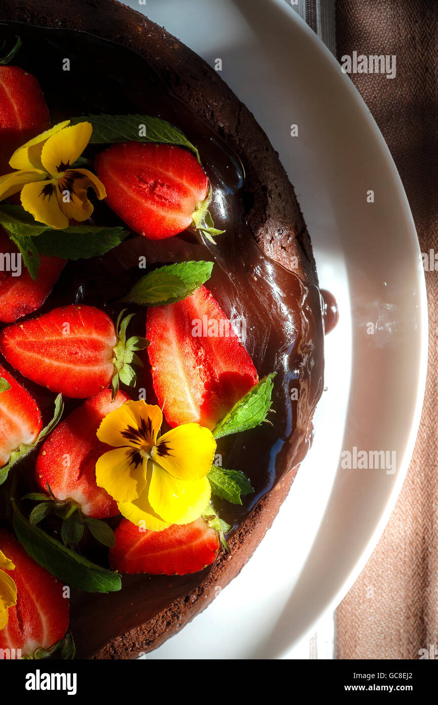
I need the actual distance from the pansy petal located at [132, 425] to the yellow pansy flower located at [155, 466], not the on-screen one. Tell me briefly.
About 1.4 centimetres, straight-line.
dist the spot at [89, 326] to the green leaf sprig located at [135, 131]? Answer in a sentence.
My estimate is 6.3 centimetres.
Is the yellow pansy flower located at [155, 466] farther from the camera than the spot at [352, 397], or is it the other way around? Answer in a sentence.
My answer is the spot at [352, 397].
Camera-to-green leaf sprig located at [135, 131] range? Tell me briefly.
22.7 centimetres, roughly.
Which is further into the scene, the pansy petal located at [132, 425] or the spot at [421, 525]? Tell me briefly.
Probably the spot at [421, 525].
